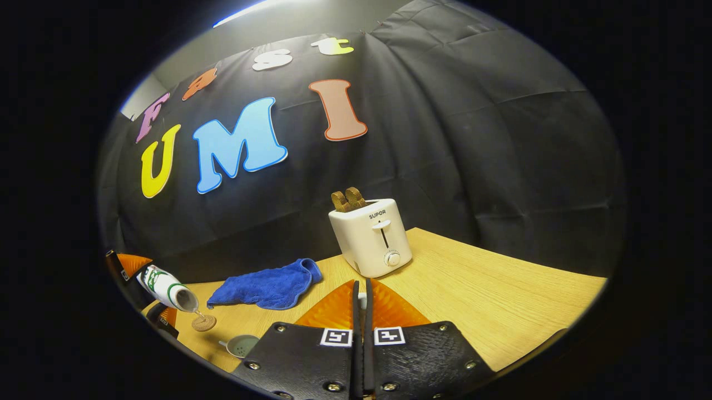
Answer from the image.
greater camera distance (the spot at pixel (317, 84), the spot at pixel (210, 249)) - The spot at pixel (317, 84)
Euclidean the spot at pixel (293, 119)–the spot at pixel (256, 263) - 0.59 m
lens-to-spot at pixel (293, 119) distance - 0.54 m
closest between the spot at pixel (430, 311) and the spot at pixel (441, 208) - The spot at pixel (430, 311)
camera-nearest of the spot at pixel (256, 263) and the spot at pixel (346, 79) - The spot at pixel (256, 263)
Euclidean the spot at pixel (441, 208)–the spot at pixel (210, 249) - 0.84 m
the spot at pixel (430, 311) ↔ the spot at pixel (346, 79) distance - 0.92 m
